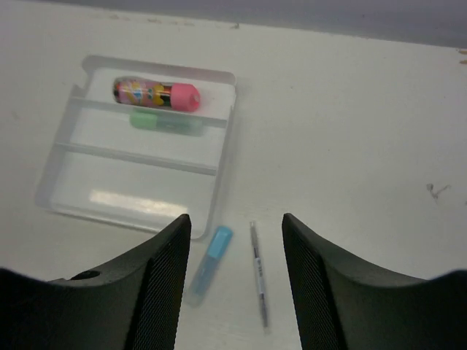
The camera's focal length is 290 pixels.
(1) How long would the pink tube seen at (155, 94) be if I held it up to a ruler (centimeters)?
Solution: 13.5
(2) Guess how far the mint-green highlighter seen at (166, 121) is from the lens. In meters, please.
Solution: 0.454
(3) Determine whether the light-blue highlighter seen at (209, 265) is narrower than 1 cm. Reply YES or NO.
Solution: NO
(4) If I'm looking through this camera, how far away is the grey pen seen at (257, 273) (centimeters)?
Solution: 40.8
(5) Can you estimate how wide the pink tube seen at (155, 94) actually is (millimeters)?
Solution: 40
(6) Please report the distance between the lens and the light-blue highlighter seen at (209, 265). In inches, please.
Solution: 16.2
